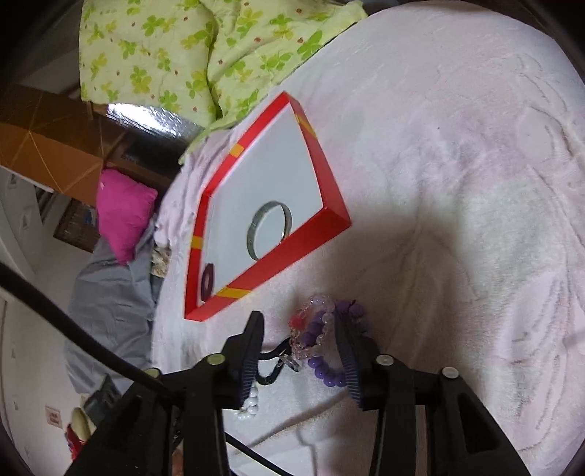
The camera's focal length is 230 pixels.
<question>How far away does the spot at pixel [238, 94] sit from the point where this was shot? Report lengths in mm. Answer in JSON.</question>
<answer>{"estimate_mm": 577}</answer>
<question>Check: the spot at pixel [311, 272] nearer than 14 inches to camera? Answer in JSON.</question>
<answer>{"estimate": true}</answer>
